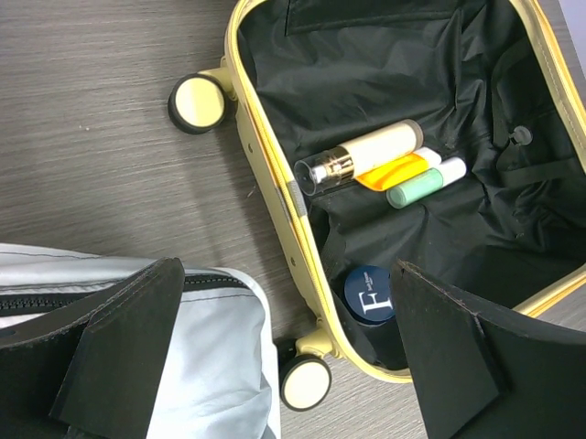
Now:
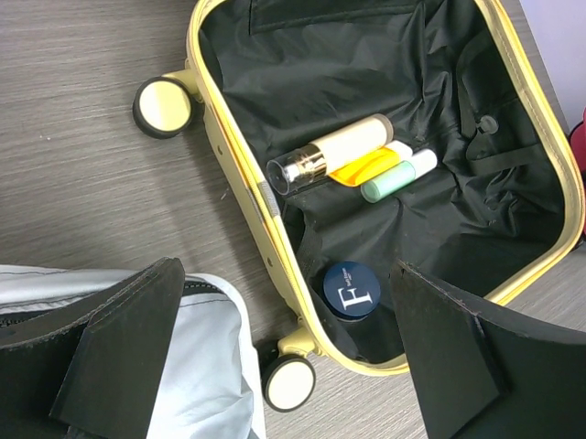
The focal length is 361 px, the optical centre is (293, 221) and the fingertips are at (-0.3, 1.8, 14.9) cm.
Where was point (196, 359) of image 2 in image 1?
[219, 352]
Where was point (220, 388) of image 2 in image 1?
[240, 381]
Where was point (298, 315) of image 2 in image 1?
[317, 316]
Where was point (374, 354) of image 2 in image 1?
[393, 360]
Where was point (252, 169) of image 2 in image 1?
[282, 169]
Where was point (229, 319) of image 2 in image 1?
[253, 314]
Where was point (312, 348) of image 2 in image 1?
[330, 350]
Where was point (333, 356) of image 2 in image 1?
[351, 358]
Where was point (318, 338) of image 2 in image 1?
[337, 340]
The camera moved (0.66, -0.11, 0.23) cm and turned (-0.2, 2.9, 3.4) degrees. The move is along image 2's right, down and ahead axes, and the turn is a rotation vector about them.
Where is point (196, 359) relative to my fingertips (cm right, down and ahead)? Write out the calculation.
Same point in image 1: (219, 352)
Lens distortion: small
Corrected for the turn = (219, 352) rotated by (0.2, -2.9, -3.4) degrees = (208, 357)
Shift in x = 208 - 196 = 12 px
Pixels from centre = 208 - 293 = -85 px
Depth = (focal length · move right - pixels from centre · move ahead) / shift = (361 · 0.66 - (-85) · 0.23) / 12 = (238.26 - (-19.55)) / 12 = 257.81 / 12 = 21.5 cm
Right of the camera = (x - centre x) · depth / focal length = (196 - 293) · 21.5 / 361 = -5.8 cm
Down from the camera = (y - centre y) · depth / focal length = (359 - 221) · 21.5 / 361 = 8.2 cm
Offset = (right, down, depth) - fingertips = (-5.8, 8.2, 21.5) - (-0.3, 1.8, 14.9) = (-5.5, 6.4, 6.6) cm
Between the fingers? no
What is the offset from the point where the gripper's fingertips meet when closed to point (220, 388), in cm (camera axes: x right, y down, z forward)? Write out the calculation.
Same point in image 1: (240, 381)
Lens distortion: small
Corrected for the turn = (240, 381) rotated by (0.2, -2.9, -3.4) degrees = (231, 384)
Shift in x = 231 - 220 = 11 px
Pixels from centre = 231 - 293 = -62 px
Depth = (focal length · move right - pixels from centre · move ahead) / shift = (361 · 0.66 - (-62) · 0.23) / 11 = (238.26 - (-14.26)) / 11 = 252.52 / 11 = 23.0 cm
Right of the camera = (x - centre x) · depth / focal length = (220 - 293) · 23.0 / 361 = -4.7 cm
Down from the camera = (y - centre y) · depth / focal length = (388 - 221) · 23.0 / 361 = 10.6 cm
Offset = (right, down, depth) - fingertips = (-4.7, 10.6, 23.0) - (-0.3, 1.8, 14.9) = (-4.4, 8.8, 8.1) cm
Between the fingers? no
